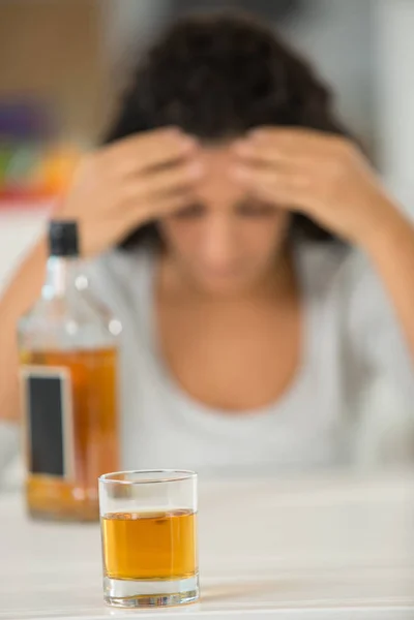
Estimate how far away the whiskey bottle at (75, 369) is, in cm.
161.2
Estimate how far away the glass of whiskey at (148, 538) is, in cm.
131.3
